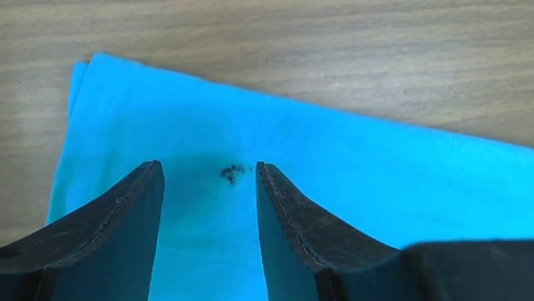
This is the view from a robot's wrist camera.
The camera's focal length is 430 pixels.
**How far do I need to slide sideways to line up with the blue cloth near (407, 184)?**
85 mm to the right

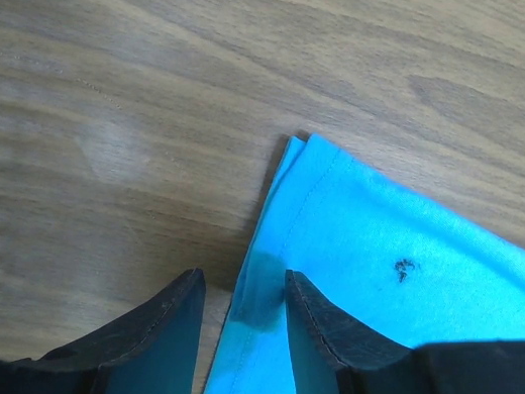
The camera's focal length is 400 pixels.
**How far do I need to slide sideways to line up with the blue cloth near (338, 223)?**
38 mm to the right

